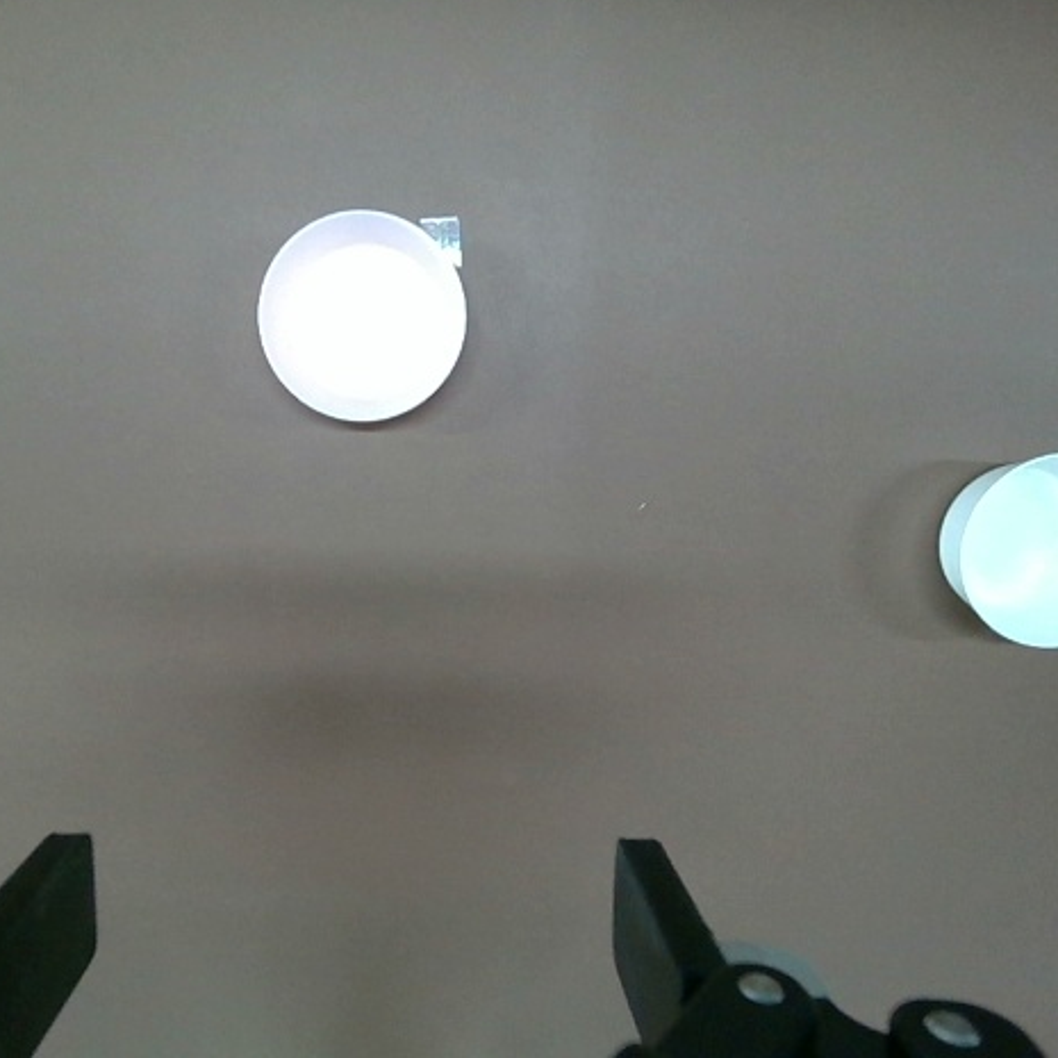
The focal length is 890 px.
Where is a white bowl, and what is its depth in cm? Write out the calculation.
Position in the image: (365, 308)
Endpoints: (287, 242), (435, 390)
Apparent span = sqrt((435 - 287)^2 + (390 - 242)^2) = 209 px
Actual span ≈ 12.5 cm
Depth = focal length * actual span / apparent span = 890 * 12.5 / 209 = 53.2 cm
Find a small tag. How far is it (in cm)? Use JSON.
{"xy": [444, 228], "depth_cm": 53.3}
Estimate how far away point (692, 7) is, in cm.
51.0
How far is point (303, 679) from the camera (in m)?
0.580
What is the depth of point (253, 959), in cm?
61.2
